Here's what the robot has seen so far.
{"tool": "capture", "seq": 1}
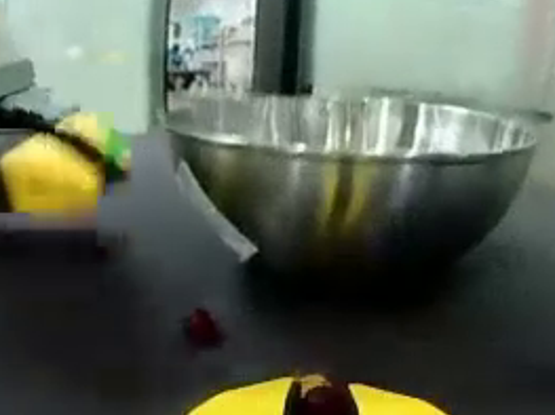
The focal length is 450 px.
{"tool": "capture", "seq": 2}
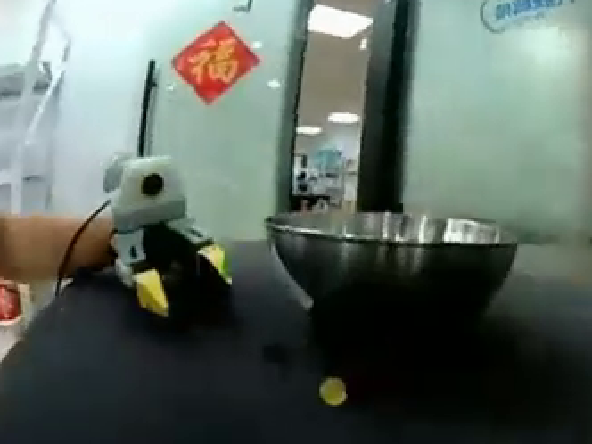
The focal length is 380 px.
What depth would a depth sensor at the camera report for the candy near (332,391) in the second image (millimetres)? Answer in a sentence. I'd say 192 millimeters.
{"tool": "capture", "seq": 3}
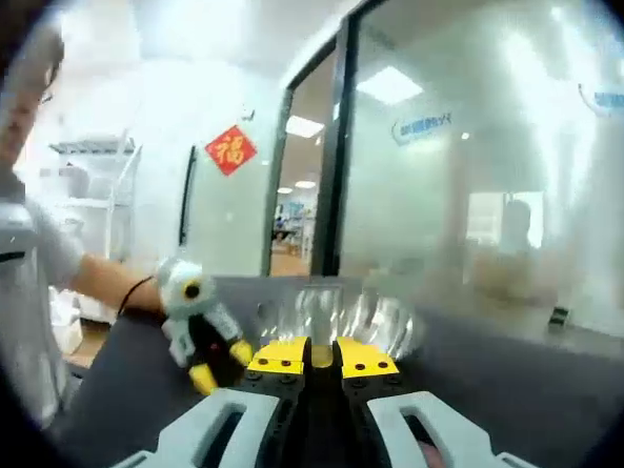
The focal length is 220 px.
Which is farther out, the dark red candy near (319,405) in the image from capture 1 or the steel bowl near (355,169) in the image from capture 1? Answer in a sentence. The steel bowl is further away.
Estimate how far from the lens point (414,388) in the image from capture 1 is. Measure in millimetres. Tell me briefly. 160 millimeters, roughly.
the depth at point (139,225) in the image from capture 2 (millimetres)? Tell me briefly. About 368 millimeters from the camera.
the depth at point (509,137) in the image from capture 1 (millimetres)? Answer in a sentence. It's about 232 millimeters away.
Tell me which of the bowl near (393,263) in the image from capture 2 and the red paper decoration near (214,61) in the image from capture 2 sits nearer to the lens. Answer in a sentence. It looks like the bowl is nearer.
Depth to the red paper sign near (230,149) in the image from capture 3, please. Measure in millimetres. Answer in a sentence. It's roughly 1701 millimeters from the lens.
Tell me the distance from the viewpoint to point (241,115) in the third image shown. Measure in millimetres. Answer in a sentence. It's about 1696 millimeters away.
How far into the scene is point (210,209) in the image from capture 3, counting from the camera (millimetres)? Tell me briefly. About 1693 millimeters.
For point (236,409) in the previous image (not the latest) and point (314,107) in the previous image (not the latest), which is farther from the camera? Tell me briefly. point (314,107) in the previous image (not the latest)
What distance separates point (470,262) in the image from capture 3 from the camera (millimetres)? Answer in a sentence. It's roughly 453 millimeters from the lens.
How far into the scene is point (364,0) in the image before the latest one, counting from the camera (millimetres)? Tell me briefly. 1821 millimeters.
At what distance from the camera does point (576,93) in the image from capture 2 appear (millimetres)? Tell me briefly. 474 millimeters.
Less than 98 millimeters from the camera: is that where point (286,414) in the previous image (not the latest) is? no
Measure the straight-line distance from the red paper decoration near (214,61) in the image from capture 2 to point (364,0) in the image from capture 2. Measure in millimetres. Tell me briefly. Estimated: 852 millimeters.
